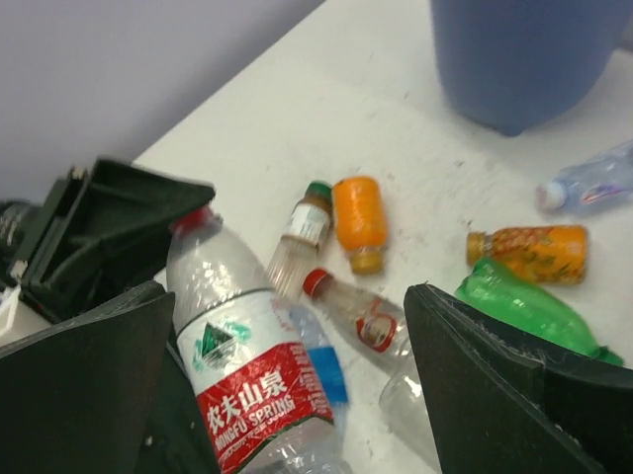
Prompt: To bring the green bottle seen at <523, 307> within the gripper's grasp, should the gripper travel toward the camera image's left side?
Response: no

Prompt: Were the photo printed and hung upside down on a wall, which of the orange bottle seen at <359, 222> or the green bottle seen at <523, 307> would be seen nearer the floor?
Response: the orange bottle

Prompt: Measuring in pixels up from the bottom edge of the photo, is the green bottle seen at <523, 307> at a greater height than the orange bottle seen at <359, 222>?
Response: no

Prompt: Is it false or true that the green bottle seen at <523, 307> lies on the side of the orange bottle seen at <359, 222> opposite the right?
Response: false

